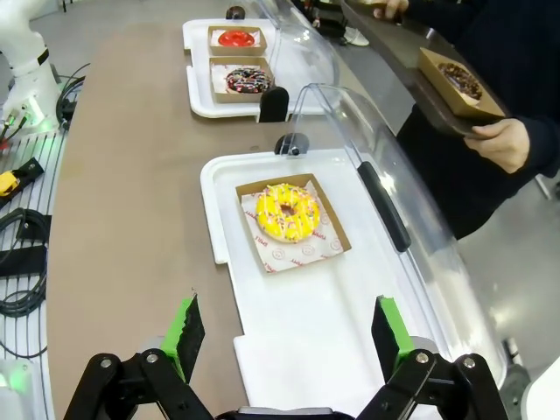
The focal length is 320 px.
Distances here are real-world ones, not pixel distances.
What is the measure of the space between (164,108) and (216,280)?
0.372 metres

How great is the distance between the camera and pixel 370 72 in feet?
8.469

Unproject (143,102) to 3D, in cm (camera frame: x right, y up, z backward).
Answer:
(-27.8, 23.2, -57.5)

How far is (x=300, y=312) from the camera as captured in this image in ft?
1.311

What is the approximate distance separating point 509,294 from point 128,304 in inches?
80.90

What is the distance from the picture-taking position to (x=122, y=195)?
454mm

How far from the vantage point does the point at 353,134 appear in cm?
34.4

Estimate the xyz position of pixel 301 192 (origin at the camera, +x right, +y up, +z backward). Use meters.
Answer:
(0.031, 0.036, -0.474)

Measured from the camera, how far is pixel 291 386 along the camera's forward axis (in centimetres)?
34.4

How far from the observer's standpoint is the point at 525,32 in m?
0.354

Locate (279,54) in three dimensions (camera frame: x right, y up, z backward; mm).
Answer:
(-3, 417, -742)

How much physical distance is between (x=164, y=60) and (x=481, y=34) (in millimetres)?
698

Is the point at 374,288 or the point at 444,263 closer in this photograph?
the point at 444,263

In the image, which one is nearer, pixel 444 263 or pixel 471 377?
pixel 471 377

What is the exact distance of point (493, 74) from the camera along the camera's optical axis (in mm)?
440

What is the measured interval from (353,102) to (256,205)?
0.196 m

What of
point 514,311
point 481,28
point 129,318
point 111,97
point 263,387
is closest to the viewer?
point 263,387

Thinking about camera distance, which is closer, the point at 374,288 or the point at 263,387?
the point at 263,387

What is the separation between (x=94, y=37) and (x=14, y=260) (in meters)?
2.552

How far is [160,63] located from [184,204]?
42.3 cm

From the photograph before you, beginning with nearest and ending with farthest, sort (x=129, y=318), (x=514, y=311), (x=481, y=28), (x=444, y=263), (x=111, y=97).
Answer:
(x=444, y=263) → (x=129, y=318) → (x=481, y=28) → (x=111, y=97) → (x=514, y=311)

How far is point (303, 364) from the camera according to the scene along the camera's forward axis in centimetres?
36.2

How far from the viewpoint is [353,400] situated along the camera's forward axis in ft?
1.130
